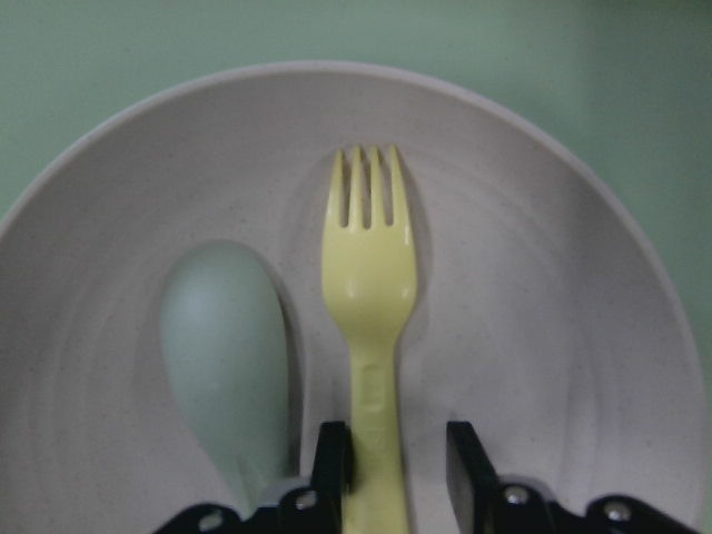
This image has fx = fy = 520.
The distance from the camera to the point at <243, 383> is 5.6 inches.
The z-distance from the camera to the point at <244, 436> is 5.6 inches.
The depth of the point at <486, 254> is 6.1 inches.
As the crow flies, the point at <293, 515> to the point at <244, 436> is 1.6 inches.
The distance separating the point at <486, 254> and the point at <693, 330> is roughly 2.6 inches.
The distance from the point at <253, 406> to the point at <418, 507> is 2.4 inches.
